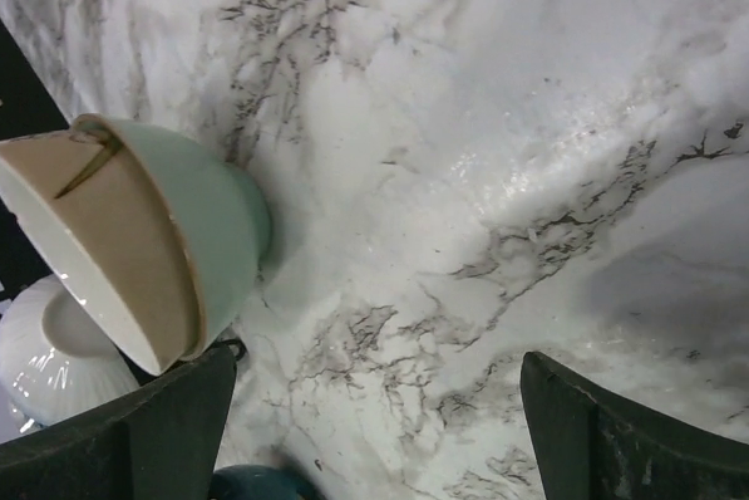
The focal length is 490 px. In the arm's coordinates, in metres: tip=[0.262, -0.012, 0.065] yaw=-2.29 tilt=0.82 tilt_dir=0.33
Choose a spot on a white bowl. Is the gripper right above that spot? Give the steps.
White bowl: pixel (59, 368)
Spot straight below the gripper: (478, 297)
Offset right in the picture ≈ -0.223 m
Offset up in the picture ≈ -0.087 m
Picture right, in the arm's axes = (cos(yaw), sin(yaw)) = (cos(-2.29), sin(-2.29)) = (-0.659, -0.752)
Picture up, in the arm's axes = (-sin(yaw), cos(yaw)) = (0.752, -0.659)
Move = offset right · picture right + offset up · picture up = -0.223 · (-0.659, -0.752) + (-0.087) · (0.752, -0.659) = (0.082, 0.225) m
Goal = tip + move = (0.262, -0.012) + (0.082, 0.225) = (0.344, 0.213) m
Distance to move = √(0.082² + 0.225²) = 0.239 m
Lined up (within 0.02 m)? 0.239 ≥ 0.02, so no
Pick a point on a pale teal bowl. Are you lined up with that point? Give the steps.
Pale teal bowl: pixel (216, 202)
Spot straight below the gripper: (478, 297)
Offset right in the picture ≈ -0.110 m
Offset up in the picture ≈ 0.024 m
Picture right, in the arm's axes = (cos(yaw), sin(yaw)) = (cos(-2.29), sin(-2.29)) = (-0.659, -0.752)
Picture up, in the arm's axes = (-sin(yaw), cos(yaw)) = (0.752, -0.659)
Move = offset right · picture right + offset up · picture up = -0.110 · (-0.659, -0.752) + 0.024 · (0.752, -0.659) = (0.091, 0.067) m
Goal = tip + move = (0.262, -0.012) + (0.091, 0.067) = (0.353, 0.055) m
Distance to move = √(0.091² + 0.067²) = 0.113 m
Lined up (within 0.02 m)? 0.113 ≥ 0.02, so no
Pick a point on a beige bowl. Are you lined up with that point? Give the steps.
Beige bowl: pixel (98, 224)
Spot straight below the gripper: (478, 297)
Offset right in the picture ≈ -0.101 m
Offset up in the picture ≈ 0.030 m
Picture right, in the arm's axes = (cos(yaw), sin(yaw)) = (cos(-2.29), sin(-2.29)) = (-0.659, -0.752)
Picture up, in the arm's axes = (-sin(yaw), cos(yaw)) = (0.752, -0.659)
Move = offset right · picture right + offset up · picture up = -0.101 · (-0.659, -0.752) + 0.030 · (0.752, -0.659) = (0.089, 0.056) m
Goal = tip + move = (0.262, -0.012) + (0.089, 0.056) = (0.351, 0.044) m
Distance to move = √(0.089² + 0.056²) = 0.105 m
Lined up (within 0.02 m)? 0.105 ≥ 0.02, so no
